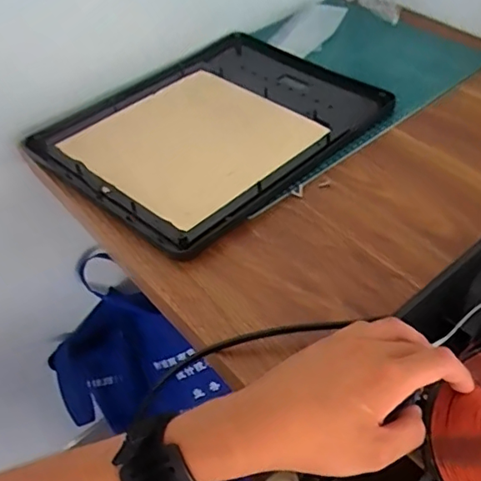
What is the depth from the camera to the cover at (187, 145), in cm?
64.6
